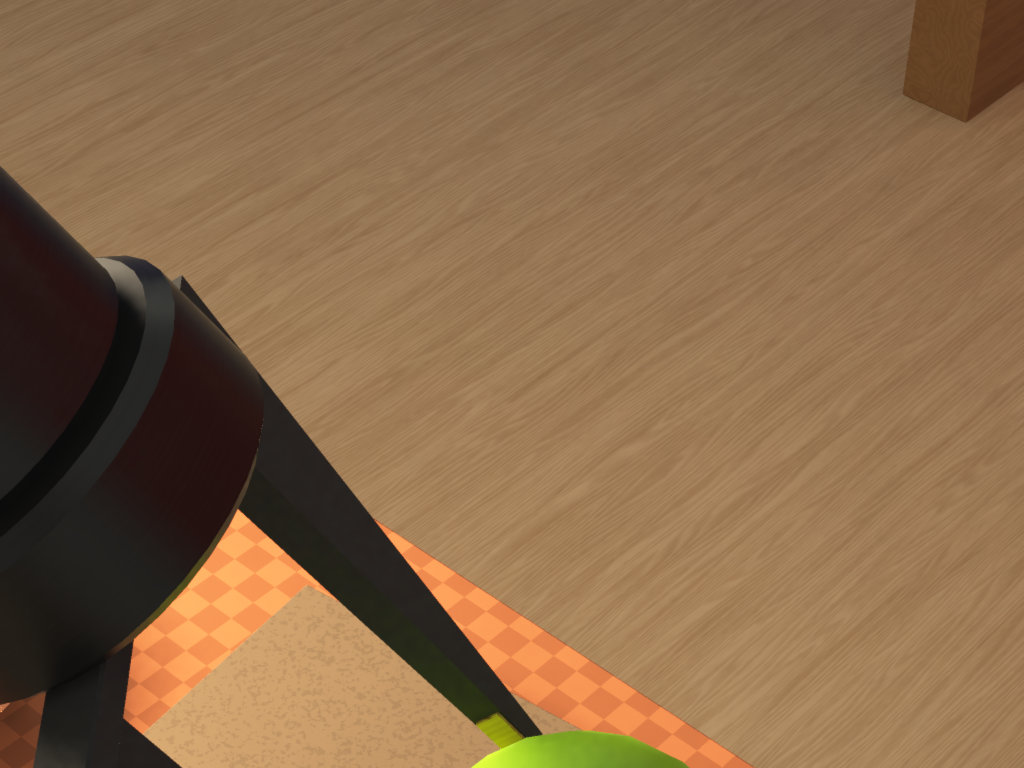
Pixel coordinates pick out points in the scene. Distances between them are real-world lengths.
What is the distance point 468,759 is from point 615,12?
7.712 ft

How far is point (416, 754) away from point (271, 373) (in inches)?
65.69

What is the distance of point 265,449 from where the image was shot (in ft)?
1.340

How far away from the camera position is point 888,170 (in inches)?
111.94

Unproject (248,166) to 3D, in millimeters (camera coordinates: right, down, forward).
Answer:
(-326, -269, 2832)

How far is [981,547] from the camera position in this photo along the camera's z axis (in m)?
2.324

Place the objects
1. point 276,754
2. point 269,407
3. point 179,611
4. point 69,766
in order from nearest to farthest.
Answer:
point 69,766, point 269,407, point 276,754, point 179,611

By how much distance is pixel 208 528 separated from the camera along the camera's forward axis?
1.084 feet

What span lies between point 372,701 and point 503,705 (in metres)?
0.458

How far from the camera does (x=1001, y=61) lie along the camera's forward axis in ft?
9.580

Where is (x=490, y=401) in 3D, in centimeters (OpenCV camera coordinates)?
(-2.3, 1.9, 249.1)

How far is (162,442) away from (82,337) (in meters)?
0.019

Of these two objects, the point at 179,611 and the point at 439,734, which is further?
the point at 179,611

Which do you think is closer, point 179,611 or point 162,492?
point 162,492

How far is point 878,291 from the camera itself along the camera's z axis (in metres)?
2.652

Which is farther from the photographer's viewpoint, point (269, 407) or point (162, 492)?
point (269, 407)

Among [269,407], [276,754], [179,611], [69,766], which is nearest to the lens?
[69,766]

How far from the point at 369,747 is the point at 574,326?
5.680 ft

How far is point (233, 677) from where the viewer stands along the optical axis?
2.976 feet

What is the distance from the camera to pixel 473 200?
2.782 meters

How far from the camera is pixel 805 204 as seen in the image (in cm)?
278.5

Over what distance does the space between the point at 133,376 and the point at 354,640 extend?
607 mm

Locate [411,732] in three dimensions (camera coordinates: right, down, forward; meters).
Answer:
(-0.039, 0.135, 0.886)
